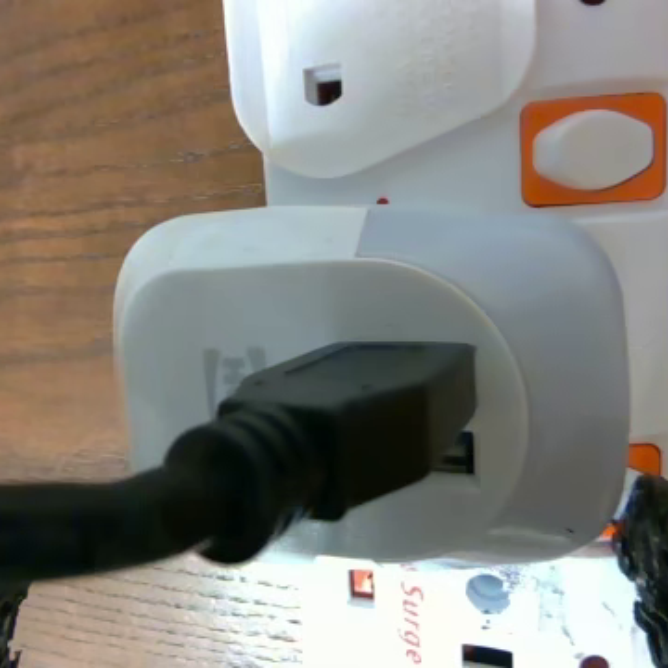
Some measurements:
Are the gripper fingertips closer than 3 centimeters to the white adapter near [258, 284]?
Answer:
no
